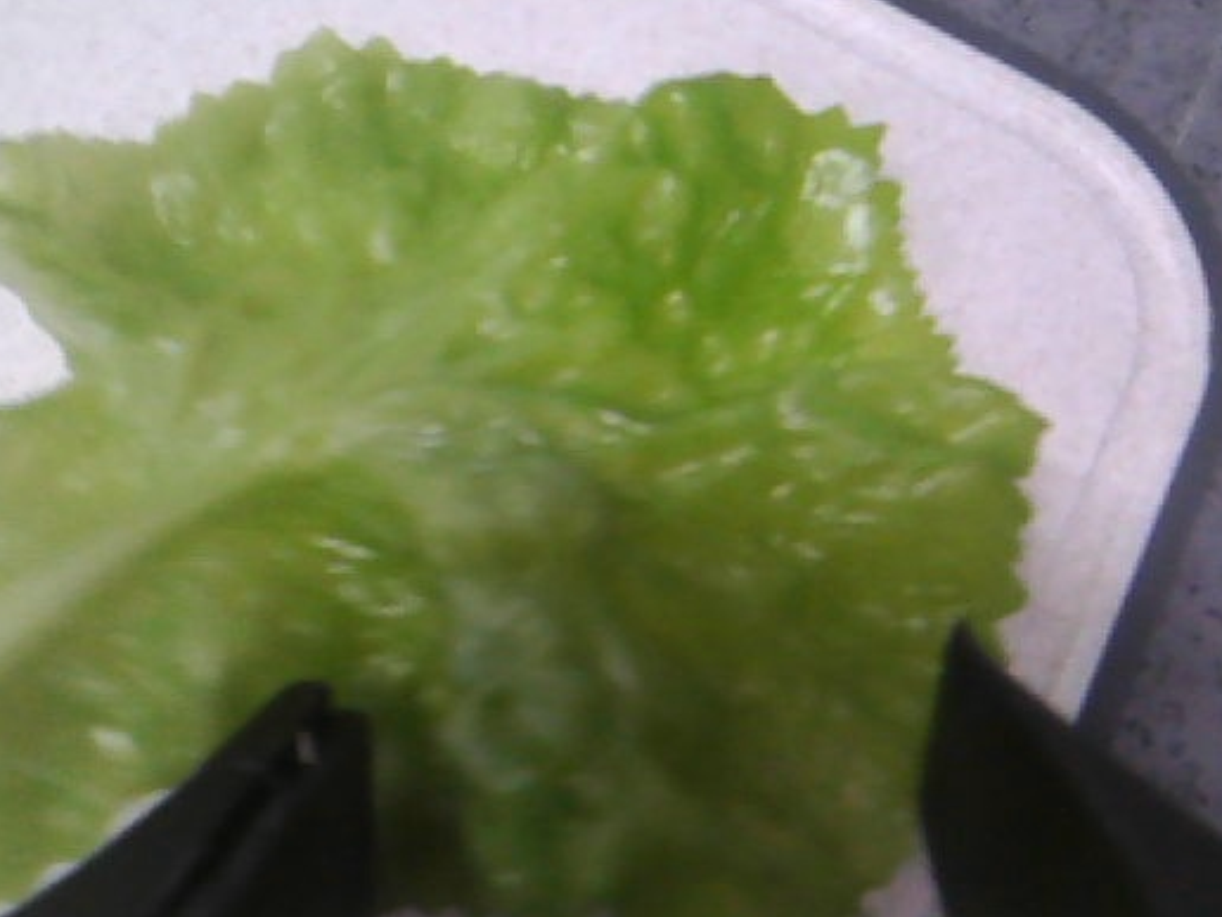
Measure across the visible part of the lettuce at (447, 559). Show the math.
Actual size ≈ 10.7 cm
Opposite edges: (425, 902), (480, 75)
Size in the image = √((480 - 425)² + (902 - 75)²) = 829 px
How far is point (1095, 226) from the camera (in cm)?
17.1
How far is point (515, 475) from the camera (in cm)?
12.2
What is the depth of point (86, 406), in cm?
12.6
